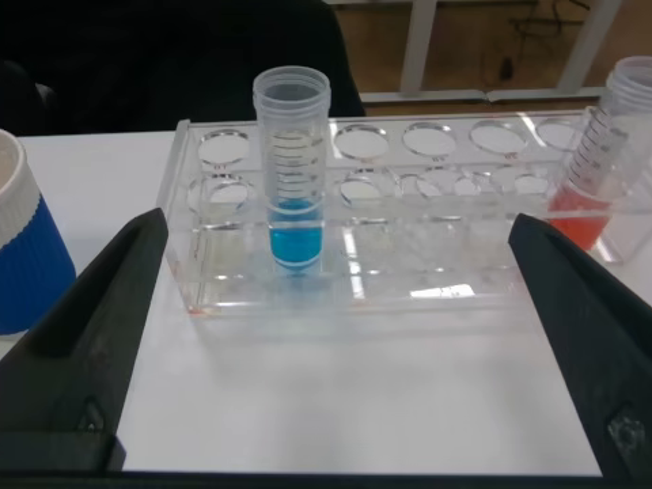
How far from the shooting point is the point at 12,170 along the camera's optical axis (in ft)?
0.666

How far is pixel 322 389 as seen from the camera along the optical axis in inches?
8.46

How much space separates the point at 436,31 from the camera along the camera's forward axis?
2.124 meters

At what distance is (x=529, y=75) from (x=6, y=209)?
2057 mm

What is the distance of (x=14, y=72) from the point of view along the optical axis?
1.584ft

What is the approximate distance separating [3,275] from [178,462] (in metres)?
0.117

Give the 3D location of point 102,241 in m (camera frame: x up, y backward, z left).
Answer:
(0.002, -0.273, 0.143)

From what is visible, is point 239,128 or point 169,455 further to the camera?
point 239,128

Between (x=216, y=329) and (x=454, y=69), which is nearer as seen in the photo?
(x=216, y=329)

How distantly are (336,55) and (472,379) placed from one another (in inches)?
36.07

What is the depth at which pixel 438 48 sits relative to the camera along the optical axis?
2.007 m

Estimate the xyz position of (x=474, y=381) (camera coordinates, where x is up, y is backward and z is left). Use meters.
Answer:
(-0.067, -0.220, -0.073)

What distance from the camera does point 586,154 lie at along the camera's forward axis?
206mm

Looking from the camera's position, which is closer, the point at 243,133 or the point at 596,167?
the point at 596,167

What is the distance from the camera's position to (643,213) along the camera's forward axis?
0.203 metres

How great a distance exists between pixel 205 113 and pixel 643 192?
61.4 cm

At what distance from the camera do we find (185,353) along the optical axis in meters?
0.224

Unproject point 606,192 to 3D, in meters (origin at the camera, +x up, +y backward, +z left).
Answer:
(0.024, -0.211, -0.130)

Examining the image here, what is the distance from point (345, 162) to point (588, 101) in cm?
183.0

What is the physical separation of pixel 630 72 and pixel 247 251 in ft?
0.664

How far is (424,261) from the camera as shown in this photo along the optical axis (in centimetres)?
26.2

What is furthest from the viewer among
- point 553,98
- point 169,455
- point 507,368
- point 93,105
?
point 553,98

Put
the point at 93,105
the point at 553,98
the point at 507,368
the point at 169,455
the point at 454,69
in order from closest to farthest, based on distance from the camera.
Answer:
the point at 169,455
the point at 507,368
the point at 93,105
the point at 553,98
the point at 454,69
